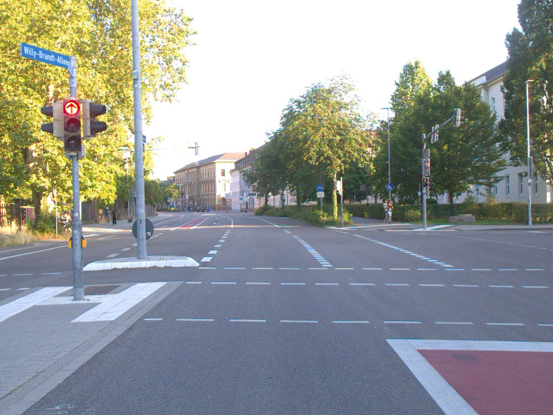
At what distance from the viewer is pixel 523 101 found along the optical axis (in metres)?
41.6

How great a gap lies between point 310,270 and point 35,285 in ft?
20.4

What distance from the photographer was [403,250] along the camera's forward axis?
20.9m

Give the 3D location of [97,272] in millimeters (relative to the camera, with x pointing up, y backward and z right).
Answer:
(-1555, -14961, -4473)

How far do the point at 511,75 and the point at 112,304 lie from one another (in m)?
39.6

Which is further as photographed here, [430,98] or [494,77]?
[494,77]

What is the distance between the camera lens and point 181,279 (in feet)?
41.4

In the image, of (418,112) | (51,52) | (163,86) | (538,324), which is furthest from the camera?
(418,112)

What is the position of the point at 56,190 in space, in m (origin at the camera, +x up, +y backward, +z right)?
(0.99, -36.09, -13.32)

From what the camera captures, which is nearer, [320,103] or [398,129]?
[320,103]

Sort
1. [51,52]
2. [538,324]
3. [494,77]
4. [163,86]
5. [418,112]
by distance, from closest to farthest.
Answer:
1. [538,324]
2. [51,52]
3. [163,86]
4. [418,112]
5. [494,77]

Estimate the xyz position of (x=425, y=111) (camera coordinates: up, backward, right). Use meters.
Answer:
(6.98, -45.75, 11.46)

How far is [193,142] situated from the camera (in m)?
41.5

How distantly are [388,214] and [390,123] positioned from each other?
13.2 m

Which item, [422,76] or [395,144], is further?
[422,76]

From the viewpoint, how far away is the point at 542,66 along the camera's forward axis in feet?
129

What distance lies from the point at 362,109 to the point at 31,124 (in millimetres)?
24128

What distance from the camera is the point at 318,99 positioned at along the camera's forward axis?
4386 centimetres

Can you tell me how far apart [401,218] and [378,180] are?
11.0m

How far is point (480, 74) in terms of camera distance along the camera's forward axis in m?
65.0

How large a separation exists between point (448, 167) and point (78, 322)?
134 ft

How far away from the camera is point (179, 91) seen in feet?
138

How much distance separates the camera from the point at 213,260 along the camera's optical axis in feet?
56.6
